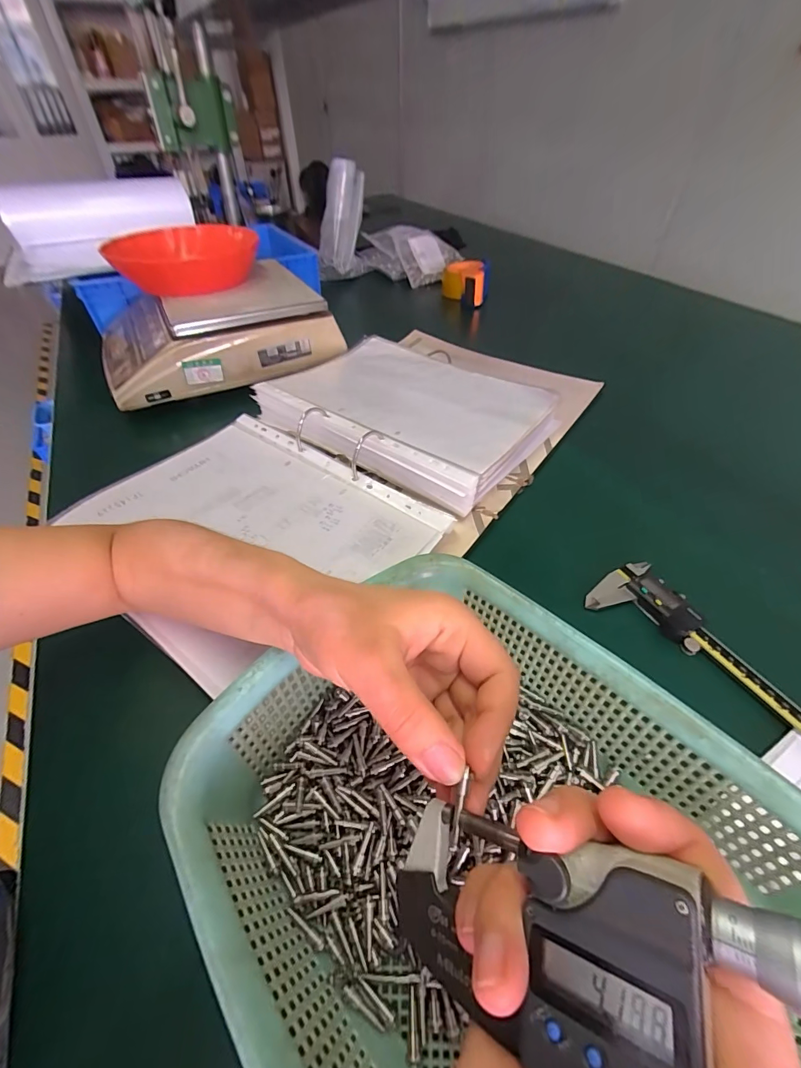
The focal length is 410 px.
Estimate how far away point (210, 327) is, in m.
0.557
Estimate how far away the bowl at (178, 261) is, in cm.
56.2
